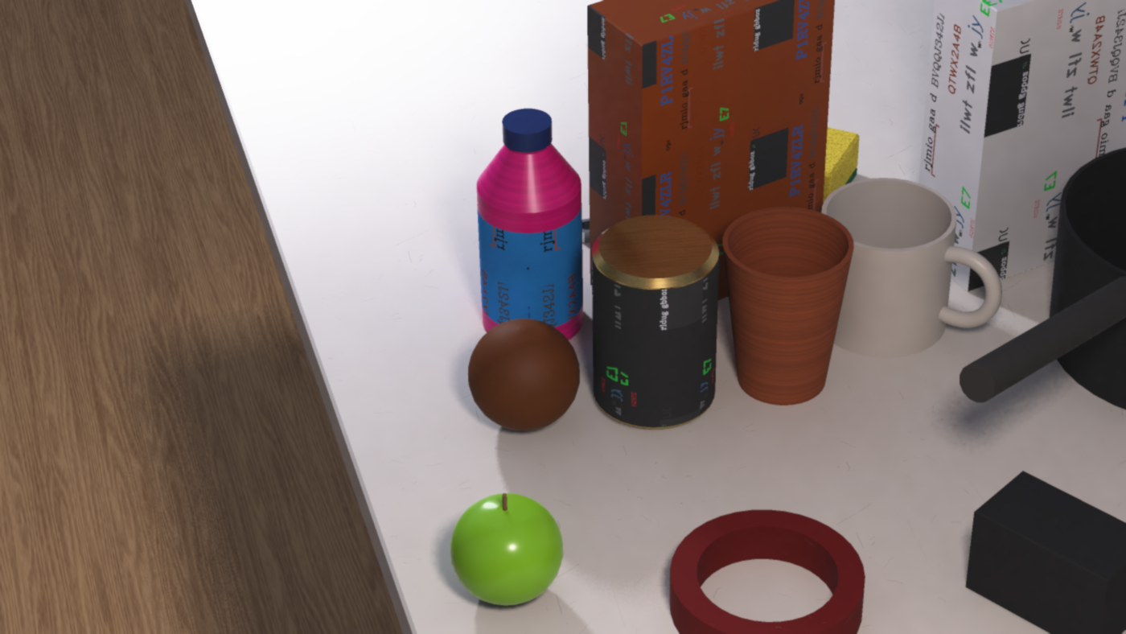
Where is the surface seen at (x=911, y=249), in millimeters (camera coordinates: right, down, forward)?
(210, -41, 1395)

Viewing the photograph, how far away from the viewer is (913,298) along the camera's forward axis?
1.415 meters

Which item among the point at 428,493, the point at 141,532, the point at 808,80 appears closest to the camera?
the point at 428,493

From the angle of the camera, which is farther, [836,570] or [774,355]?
[774,355]

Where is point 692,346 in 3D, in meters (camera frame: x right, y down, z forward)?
(0.076, 0.017, 1.352)

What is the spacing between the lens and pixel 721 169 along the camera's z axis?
1.433 meters

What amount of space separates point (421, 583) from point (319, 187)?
0.416 m

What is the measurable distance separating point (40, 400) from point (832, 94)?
1.257 metres

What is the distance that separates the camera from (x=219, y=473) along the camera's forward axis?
2.530 m

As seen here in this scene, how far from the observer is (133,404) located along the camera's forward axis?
2633 millimetres

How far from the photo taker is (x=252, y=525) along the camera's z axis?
2.459m

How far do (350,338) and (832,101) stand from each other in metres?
0.436

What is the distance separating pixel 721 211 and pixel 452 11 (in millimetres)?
442

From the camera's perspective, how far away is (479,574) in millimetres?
1234

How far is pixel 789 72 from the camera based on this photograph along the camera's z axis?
1423 mm

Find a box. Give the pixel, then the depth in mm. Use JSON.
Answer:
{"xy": [706, 109], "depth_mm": 1400}

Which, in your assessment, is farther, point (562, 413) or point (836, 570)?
point (562, 413)

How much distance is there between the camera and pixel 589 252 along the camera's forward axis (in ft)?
4.898
